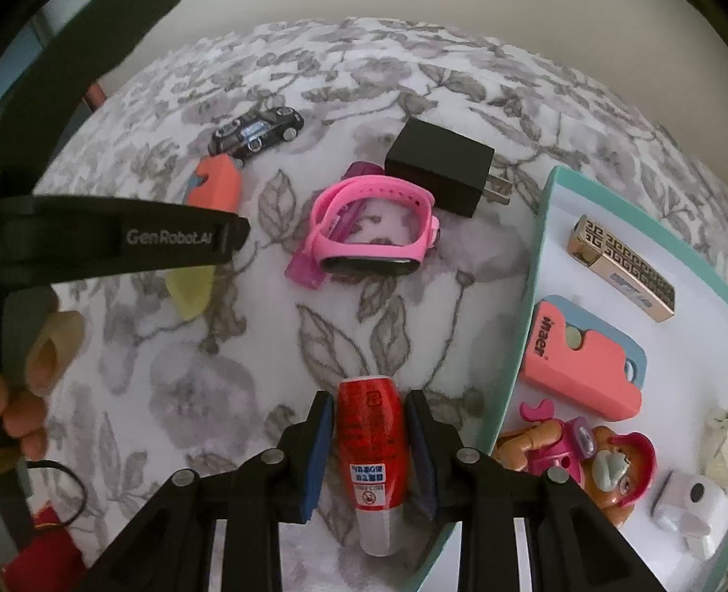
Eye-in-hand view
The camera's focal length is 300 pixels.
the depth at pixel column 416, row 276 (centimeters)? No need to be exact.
14 centimeters.
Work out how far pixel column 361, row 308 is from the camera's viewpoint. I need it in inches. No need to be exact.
6 inches.
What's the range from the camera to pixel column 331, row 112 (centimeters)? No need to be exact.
20 centimeters.
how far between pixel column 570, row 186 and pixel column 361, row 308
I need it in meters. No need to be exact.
0.13 meters.
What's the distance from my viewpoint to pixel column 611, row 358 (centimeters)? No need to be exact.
10 centimeters.
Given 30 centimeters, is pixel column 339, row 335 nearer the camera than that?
Yes.
